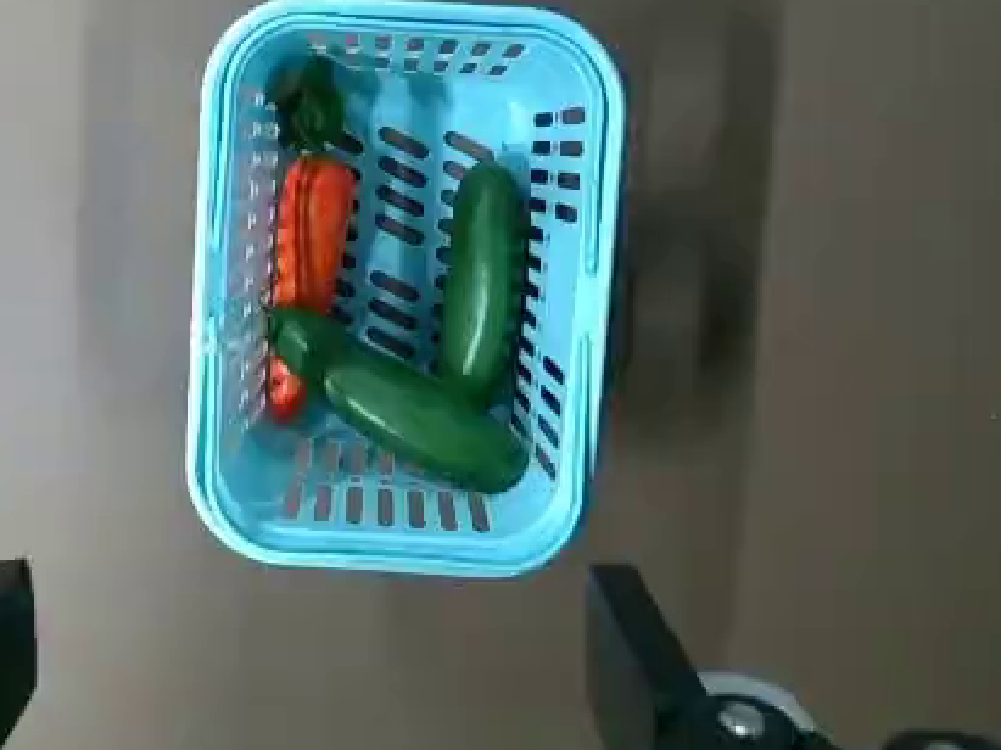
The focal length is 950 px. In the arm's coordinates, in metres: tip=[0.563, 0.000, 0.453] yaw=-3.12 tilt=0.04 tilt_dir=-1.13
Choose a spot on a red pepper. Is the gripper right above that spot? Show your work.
Red pepper: at (310, 239)
Going straight down, the gripper lands at: (370, 275)
Error right in the picture ≈ -0.034 m
Error up in the picture ≈ 0.026 m
Picture right, in the arm's axes = (cos(yaw), sin(yaw)) = (cos(-3.12), sin(-3.12)) = (-1.000, -0.022)
Picture up, in the arm's axes = (-sin(yaw), cos(yaw)) = (0.022, -1.000)
Move = error right × picture right + error up × picture up = -0.034 × (-1.000, -0.022) + 0.026 × (0.022, -1.000) = (0.035, -0.025) m
Goal = tip + move = (0.563, 0.000) + (0.035, -0.025) = (0.598, -0.025) m
Distance to move = √(0.035² + (-0.025)²) = 0.043 m
Lined up (within 0.02 m)? 0.043 ≥ 0.02, so no
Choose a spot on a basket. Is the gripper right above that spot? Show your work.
Basket: at (222, 497)
Going straight down, the gripper lands at: (370, 275)
Error right in the picture ≈ -0.070 m
Error up in the picture ≈ -0.094 m
Picture right, in the arm's axes = (cos(yaw), sin(yaw)) = (cos(-3.12), sin(-3.12)) = (-1.000, -0.022)
Picture up, in the arm's axes = (-sin(yaw), cos(yaw)) = (0.022, -1.000)
Move = error right × picture right + error up × picture up = -0.070 × (-1.000, -0.022) + (-0.094) × (0.022, -1.000) = (0.068, 0.096) m
Goal = tip + move = (0.563, 0.000) + (0.068, 0.096) = (0.631, 0.096) m
Distance to move = √(0.068² + 0.096²) = 0.118 m
Lined up (within 0.02 m)? 0.118 ≥ 0.02, so no
